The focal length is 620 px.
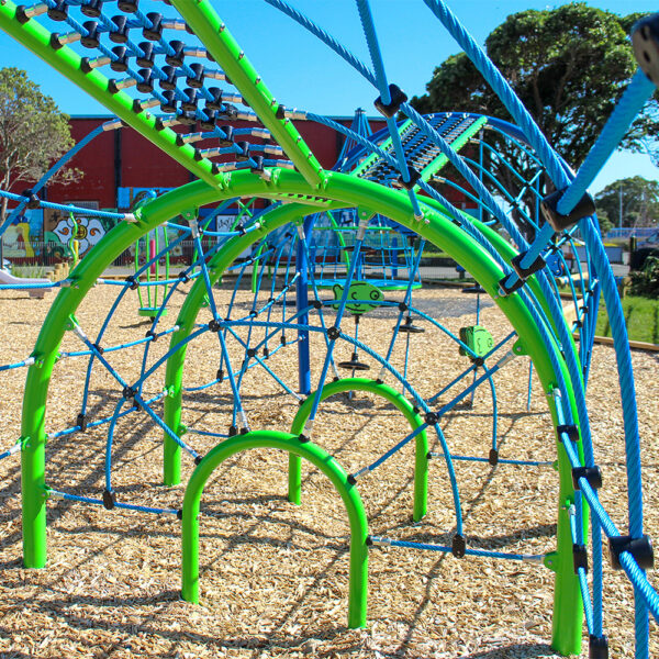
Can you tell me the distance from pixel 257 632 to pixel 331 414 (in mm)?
2854

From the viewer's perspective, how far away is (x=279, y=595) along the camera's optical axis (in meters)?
2.73

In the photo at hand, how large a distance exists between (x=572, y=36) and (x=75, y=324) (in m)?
17.7

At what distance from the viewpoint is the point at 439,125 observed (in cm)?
539

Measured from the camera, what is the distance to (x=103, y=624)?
249 centimetres

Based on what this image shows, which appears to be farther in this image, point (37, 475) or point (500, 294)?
point (37, 475)

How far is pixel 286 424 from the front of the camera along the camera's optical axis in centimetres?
510

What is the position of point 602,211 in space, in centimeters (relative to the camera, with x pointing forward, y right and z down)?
(7819, 3431, -1484)

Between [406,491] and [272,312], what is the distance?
340 inches

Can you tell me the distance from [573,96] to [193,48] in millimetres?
18080

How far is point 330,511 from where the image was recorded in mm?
3553

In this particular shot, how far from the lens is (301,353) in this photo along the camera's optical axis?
19.1ft

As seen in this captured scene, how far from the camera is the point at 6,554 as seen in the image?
118 inches

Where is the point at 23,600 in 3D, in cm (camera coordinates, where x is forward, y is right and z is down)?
(262, -129, 114)

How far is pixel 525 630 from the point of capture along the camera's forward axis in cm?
248

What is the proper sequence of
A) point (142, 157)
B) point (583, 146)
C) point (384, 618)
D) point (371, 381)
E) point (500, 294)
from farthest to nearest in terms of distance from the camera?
point (142, 157)
point (583, 146)
point (371, 381)
point (384, 618)
point (500, 294)

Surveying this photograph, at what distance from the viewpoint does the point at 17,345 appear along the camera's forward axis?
7.96 meters

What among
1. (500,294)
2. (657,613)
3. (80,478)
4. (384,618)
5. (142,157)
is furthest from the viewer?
(142,157)

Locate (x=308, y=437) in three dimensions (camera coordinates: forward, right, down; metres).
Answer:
(2.38, -0.08, 0.41)

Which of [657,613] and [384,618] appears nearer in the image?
[657,613]

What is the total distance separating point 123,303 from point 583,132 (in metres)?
13.8

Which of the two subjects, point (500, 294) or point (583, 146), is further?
point (583, 146)

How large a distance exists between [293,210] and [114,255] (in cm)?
131
